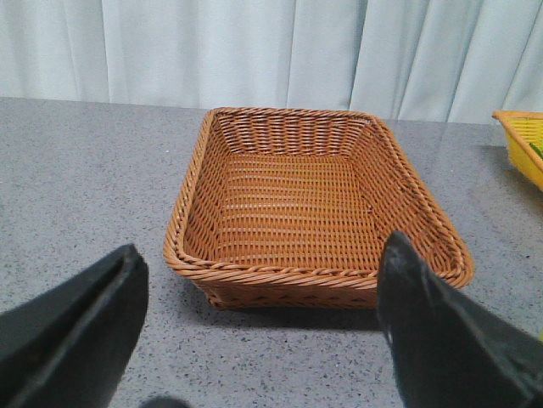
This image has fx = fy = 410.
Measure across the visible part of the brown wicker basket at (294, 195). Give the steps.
True size ≈ 24.3 cm
Edge pixels: (174, 208), (439, 208)
Size in the image = 439 − 174 = 265 px
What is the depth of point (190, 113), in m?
0.74
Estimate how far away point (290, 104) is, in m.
0.76
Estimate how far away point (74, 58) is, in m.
0.70
